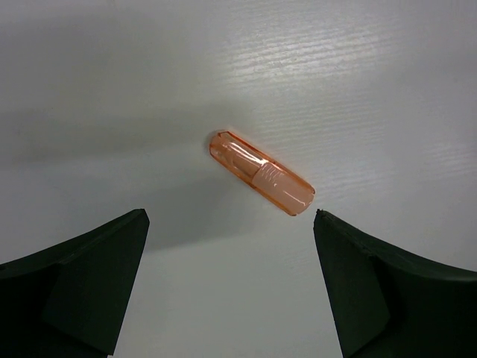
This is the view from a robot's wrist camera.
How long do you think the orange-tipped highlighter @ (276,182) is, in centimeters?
8.5 cm

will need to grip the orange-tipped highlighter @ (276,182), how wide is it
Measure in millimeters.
24 mm

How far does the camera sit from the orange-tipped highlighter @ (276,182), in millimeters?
206 mm

